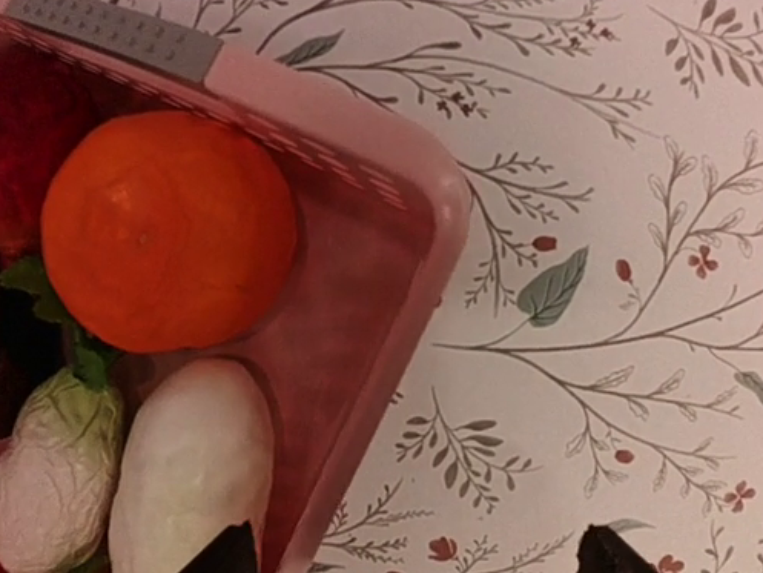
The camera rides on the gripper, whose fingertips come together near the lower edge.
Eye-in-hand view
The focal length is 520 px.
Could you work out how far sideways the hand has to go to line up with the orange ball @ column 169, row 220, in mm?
left: 65 mm
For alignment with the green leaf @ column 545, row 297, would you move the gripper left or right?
right
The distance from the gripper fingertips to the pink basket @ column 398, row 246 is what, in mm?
110 mm
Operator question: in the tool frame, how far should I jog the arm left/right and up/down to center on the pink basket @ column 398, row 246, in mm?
left: 7 mm and up: 23 mm
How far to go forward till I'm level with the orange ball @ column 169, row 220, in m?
0.060 m
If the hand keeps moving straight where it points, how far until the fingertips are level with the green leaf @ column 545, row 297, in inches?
4.0 in
